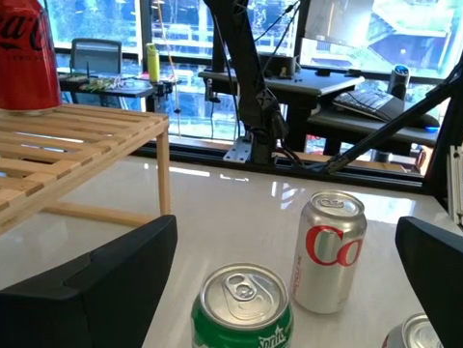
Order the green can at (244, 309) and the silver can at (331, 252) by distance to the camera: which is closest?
The green can.
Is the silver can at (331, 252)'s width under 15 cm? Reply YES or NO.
YES.
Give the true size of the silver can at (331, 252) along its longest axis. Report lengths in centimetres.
13.2 cm.
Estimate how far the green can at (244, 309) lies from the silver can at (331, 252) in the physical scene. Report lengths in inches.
5.6 in.
